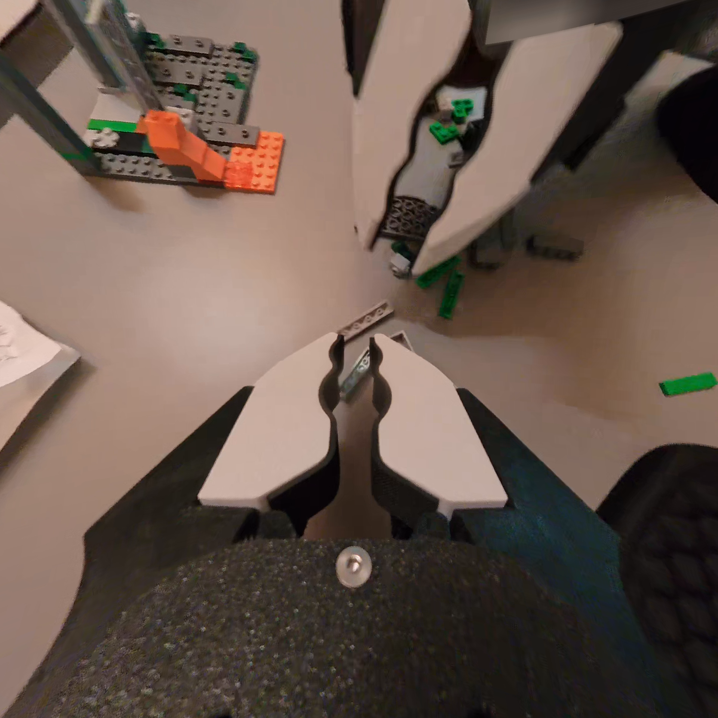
> depth from camera for pixel (697, 705)
Use cm. A rough figure will do. Just the number.
12
> Need the closer of pixel (580, 80) and pixel (341, 211) to the camera.
pixel (580, 80)
> Pixel (339, 223) closer than 30 cm to the lens? Yes or no?
Yes
> Find the distance between pixel (598, 453) and the camera. Use cm. A rough figure will do. Just the number.
17
